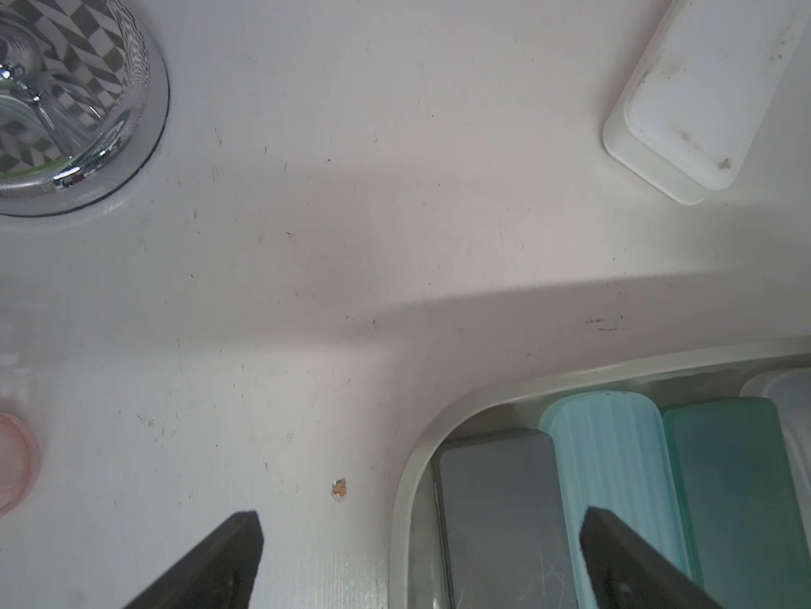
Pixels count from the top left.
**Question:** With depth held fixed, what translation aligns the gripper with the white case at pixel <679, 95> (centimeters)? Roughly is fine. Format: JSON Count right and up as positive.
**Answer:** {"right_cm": 20, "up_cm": 11}

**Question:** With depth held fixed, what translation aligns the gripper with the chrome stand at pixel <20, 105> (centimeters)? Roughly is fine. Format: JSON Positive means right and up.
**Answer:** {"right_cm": -21, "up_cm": 10}

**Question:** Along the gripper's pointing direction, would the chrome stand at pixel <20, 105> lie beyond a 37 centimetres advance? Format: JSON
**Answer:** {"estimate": false}

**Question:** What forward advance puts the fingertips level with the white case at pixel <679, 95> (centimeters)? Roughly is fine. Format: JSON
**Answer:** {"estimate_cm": 21}

